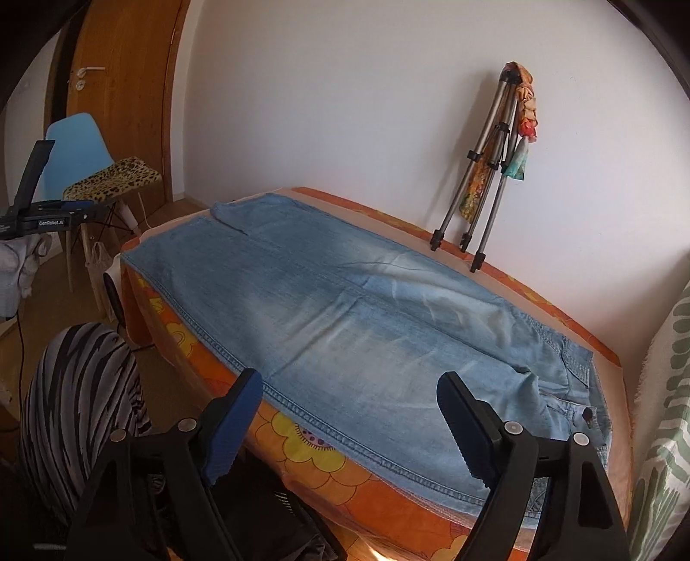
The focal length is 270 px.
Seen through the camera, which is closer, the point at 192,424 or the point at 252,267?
the point at 192,424

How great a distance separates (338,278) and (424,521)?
0.36 m

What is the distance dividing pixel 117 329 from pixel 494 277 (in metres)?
1.17

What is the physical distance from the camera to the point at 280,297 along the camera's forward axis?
370 millimetres

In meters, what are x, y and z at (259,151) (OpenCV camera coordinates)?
(-0.361, -0.606, 0.941)

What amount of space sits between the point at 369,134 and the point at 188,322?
2.184 ft

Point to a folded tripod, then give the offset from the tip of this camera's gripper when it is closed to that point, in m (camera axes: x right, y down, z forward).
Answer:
(487, 172), offset (0.318, -0.324, 0.373)

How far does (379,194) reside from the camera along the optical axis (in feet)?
2.42

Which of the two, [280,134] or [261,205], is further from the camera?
[280,134]

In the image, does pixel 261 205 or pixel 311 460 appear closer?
pixel 311 460

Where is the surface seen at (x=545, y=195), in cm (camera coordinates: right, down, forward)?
(45.8, -23.9, 46.3)

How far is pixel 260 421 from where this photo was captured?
0.780 feet

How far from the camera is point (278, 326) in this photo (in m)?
0.33

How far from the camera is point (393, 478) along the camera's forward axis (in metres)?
0.20

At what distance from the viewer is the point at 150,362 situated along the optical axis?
590 millimetres

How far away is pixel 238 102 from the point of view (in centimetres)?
88.0

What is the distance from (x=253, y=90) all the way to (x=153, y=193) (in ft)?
3.19

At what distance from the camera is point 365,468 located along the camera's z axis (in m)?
0.21
